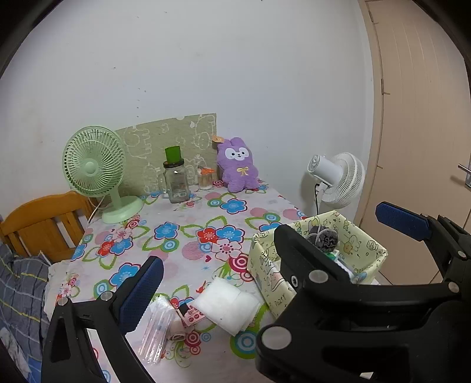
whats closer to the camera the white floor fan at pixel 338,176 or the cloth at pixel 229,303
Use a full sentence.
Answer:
In the depth comparison of the white floor fan at pixel 338,176 and the cloth at pixel 229,303, the closer one is the cloth.
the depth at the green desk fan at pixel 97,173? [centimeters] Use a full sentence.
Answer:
Relative to the camera, the green desk fan at pixel 97,173 sits at a depth of 38.9cm.
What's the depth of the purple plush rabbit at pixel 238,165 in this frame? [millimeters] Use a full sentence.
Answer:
The purple plush rabbit at pixel 238,165 has a depth from the camera of 649mm.
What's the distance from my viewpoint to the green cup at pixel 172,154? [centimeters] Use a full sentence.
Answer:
In this image, the depth of the green cup at pixel 172,154 is roughly 54.7cm.
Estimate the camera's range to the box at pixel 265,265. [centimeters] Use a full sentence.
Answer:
The camera sees the box at pixel 265,265 at a depth of 24.6cm.
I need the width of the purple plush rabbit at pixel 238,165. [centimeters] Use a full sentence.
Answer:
The real width of the purple plush rabbit at pixel 238,165 is roughly 13.9cm.
